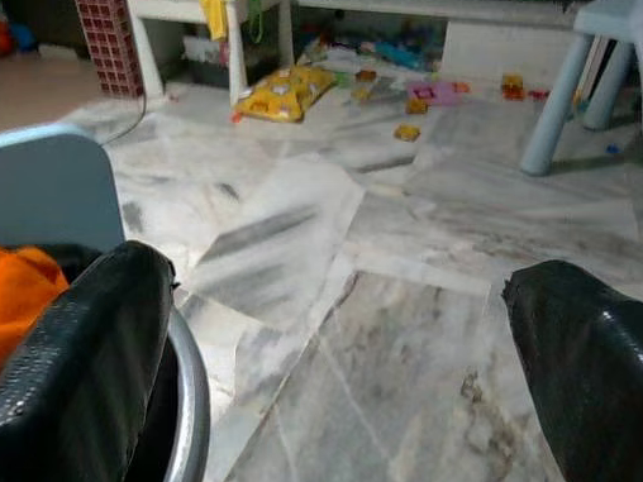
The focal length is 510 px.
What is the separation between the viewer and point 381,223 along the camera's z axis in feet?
4.323

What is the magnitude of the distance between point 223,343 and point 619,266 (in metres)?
0.903

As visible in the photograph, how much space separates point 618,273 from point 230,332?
34.12 inches

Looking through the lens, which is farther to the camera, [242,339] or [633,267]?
[633,267]

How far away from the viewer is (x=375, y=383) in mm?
939

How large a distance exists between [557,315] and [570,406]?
0.047 ft

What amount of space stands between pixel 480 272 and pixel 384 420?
45.3 cm

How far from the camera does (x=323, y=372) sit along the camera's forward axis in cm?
95.8

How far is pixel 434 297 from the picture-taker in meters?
1.108

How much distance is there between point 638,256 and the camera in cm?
121.5

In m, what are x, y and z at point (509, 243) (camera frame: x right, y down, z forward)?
(0.452, 0.007, 1.252)

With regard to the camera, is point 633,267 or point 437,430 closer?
point 437,430

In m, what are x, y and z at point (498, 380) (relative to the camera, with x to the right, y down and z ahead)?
(0.324, 0.256, 0.945)

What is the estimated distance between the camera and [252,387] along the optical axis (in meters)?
0.929

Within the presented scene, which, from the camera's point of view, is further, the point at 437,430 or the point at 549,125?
the point at 549,125

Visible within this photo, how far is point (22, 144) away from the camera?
0.377 m

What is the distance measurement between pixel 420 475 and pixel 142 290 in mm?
834

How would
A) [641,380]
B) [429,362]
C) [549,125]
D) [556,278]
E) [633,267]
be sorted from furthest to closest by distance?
[549,125] > [633,267] > [429,362] > [556,278] > [641,380]

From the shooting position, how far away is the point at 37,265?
10.05 inches

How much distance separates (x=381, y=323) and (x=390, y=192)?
1.583 feet

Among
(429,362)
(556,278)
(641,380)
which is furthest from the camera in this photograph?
(429,362)

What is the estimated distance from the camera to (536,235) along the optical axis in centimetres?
127.4

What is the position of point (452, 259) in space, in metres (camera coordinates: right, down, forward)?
(0.303, 0.045, 1.203)
